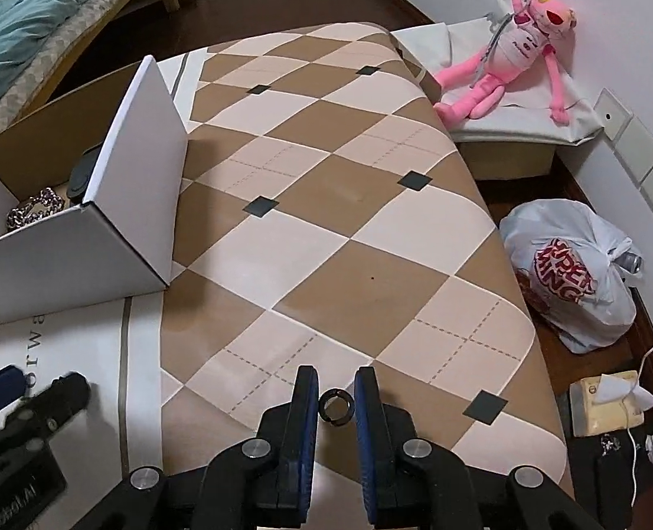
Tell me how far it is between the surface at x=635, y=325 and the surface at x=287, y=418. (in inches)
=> about 28.7 inches
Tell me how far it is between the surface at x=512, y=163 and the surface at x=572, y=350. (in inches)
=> about 14.7 inches
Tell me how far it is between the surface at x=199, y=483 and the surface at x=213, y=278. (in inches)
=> about 4.5 inches
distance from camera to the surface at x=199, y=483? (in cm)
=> about 7.0 centimetres
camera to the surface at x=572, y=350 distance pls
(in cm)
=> about 53.6 centimetres
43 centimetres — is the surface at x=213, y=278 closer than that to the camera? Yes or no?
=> yes
